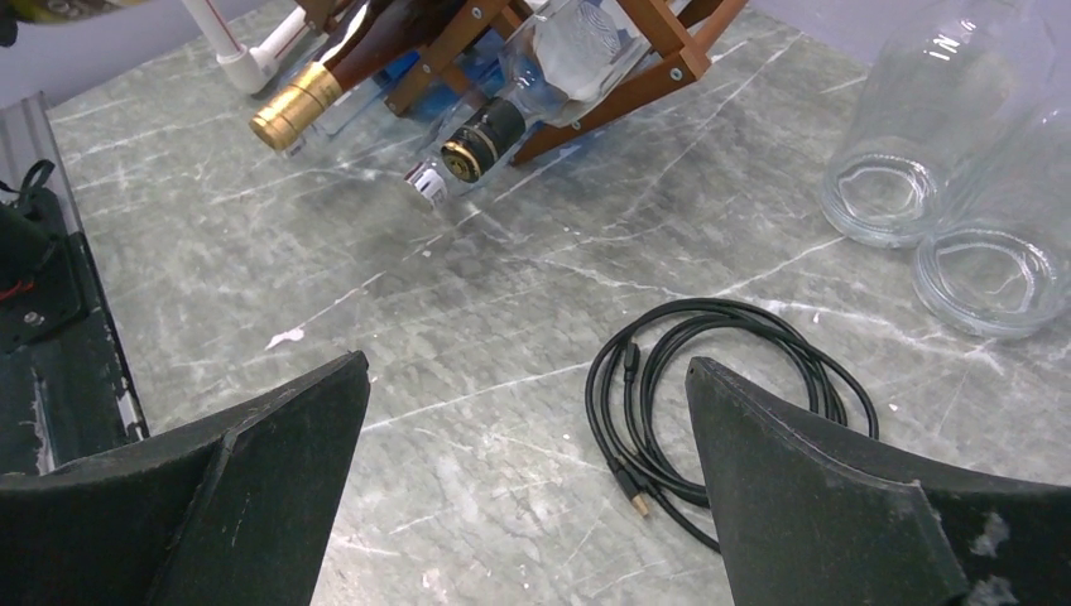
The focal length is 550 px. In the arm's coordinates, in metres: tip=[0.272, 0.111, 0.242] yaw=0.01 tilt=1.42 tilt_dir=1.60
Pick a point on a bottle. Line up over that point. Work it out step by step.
Bottle: at (384, 28)
Spot straight below the gripper: (580, 523)
Error right in the picture ≈ -0.123 m
Error up in the picture ≈ 0.313 m
Picture right, in the arm's axes = (cos(yaw), sin(yaw)) = (cos(0.01), sin(0.01)) = (1.000, 0.010)
Picture up, in the arm's axes = (-sin(yaw), cos(yaw)) = (-0.010, 1.000)
Move = error right × picture right + error up × picture up = -0.123 × (1.000, 0.010) + 0.313 × (-0.010, 1.000) = (-0.126, 0.312) m
Target = tip + move = (0.272, 0.111) + (-0.126, 0.312) = (0.146, 0.423) m
Distance to move = √((-0.126)² + 0.312²) = 0.336 m
Lined up before the move (within 0.02 m)? 0.336 ≥ 0.02, so no
